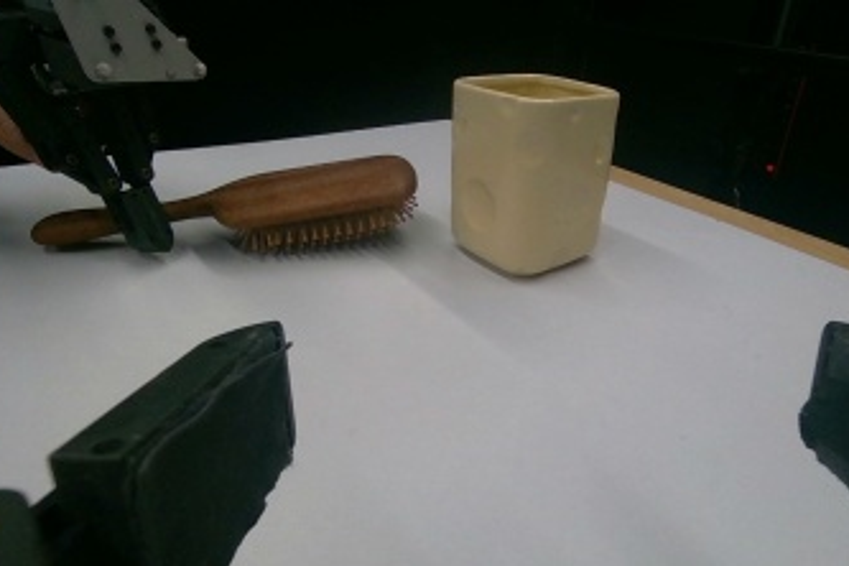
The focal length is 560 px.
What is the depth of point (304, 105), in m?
0.734
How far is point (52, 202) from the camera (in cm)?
40.7
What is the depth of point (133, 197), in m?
0.328
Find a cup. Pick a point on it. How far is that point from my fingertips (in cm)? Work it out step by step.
Where the fingertips would meet: pixel (545, 338), depth: about 11.2 cm
Cup: pixel (534, 174), depth: about 31.2 cm
Forward = object depth - fingertip depth = 31.2 - 11.2 = 20.0 cm
Right of the fingertips: about 1.0 cm
Down from the fingertips: about -8.0 cm
Total distance = sqrt(forward^2 + right^2 + down^2) = sqrt(20.0^2 + 1.0^2 + (-8.0)^2) = 21.6 cm
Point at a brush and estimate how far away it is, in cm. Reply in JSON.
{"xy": [307, 192], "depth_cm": 35.5}
